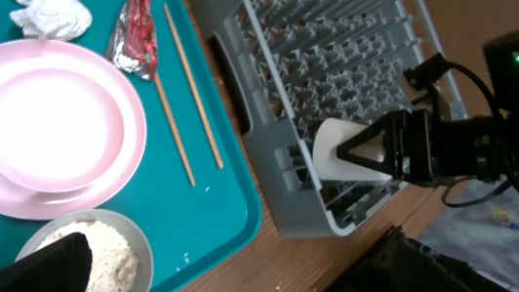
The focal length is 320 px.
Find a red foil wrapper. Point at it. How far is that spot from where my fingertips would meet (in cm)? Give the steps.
Where the fingertips would meet: at (239, 250), depth: about 9.5 cm
Red foil wrapper: at (132, 48), depth: about 37.0 cm
Ahead = object depth - fingertip depth = 37.0 - 9.5 = 27.5 cm
Right of the fingertips: about -12.9 cm
Down from the fingertips: about -13.9 cm
Total distance = sqrt(ahead^2 + right^2 + down^2) = sqrt(27.5^2 + (-12.9)^2 + (-13.9)^2) = 33.4 cm
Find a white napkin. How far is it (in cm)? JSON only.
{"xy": [54, 17], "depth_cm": 33.3}
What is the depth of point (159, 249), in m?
0.372
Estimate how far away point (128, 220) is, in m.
0.325
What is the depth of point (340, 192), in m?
0.522
